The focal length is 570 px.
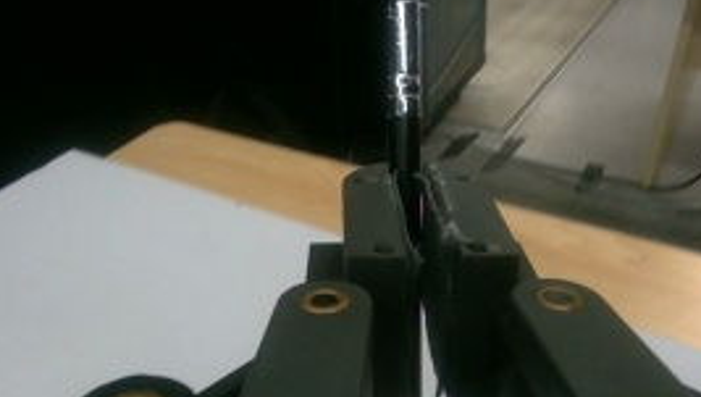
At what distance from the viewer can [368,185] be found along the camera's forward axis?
0.100 metres

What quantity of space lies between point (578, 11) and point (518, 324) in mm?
2887

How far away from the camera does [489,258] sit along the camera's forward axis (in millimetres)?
78

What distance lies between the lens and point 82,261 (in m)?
0.389

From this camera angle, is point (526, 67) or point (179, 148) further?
point (526, 67)

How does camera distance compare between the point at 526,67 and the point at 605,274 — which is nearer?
the point at 605,274

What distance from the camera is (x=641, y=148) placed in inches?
65.71

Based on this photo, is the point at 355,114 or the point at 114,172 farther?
the point at 355,114

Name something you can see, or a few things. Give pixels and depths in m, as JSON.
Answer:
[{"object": "thin black pen", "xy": [408, 130], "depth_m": 0.099}]

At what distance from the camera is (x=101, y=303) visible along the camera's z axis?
352mm

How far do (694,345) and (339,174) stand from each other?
0.278 metres

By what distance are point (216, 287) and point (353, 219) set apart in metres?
0.279

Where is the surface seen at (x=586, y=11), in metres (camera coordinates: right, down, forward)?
(1.079, -0.848, 2.614)

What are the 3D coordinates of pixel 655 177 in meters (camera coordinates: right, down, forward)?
(0.820, -0.056, 1.513)

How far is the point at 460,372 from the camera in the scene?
3.23 inches

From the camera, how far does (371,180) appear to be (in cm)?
10.3

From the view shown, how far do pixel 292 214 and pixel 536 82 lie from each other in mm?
1865

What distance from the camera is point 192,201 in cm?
43.2
